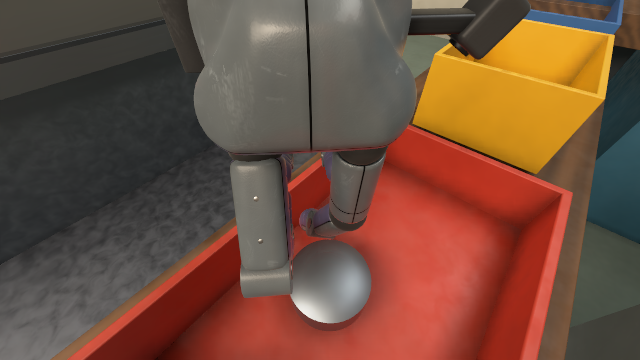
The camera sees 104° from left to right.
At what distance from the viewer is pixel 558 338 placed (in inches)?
12.13

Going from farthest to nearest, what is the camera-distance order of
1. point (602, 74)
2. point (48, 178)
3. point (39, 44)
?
point (48, 178) > point (39, 44) > point (602, 74)

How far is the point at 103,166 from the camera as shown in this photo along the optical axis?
1310 millimetres

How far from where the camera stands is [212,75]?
74mm

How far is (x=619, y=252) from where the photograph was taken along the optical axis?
4.231 feet

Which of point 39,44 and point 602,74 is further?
point 39,44

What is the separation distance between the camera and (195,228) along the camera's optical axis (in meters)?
1.313

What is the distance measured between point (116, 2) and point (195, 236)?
1300mm

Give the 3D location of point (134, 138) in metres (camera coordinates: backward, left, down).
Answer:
(-1.359, 1.006, -0.225)

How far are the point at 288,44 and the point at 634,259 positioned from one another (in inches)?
80.43

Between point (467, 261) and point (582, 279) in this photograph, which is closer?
point (467, 261)

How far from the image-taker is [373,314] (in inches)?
11.58

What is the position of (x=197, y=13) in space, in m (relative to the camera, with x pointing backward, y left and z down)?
(-0.083, 0.040, -0.055)

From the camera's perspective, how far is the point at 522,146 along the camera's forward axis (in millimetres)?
471

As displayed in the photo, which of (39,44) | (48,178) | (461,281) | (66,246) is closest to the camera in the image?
(461,281)

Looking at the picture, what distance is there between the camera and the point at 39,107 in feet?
3.375

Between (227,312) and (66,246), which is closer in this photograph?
(227,312)

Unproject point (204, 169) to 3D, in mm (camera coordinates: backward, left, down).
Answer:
(-1609, 741, -67)

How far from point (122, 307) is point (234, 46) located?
16.19 inches

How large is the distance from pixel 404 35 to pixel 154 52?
4.698 feet

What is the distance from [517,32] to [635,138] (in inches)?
40.39

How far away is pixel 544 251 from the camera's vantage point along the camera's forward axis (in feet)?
0.862

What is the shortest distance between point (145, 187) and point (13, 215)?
515 millimetres
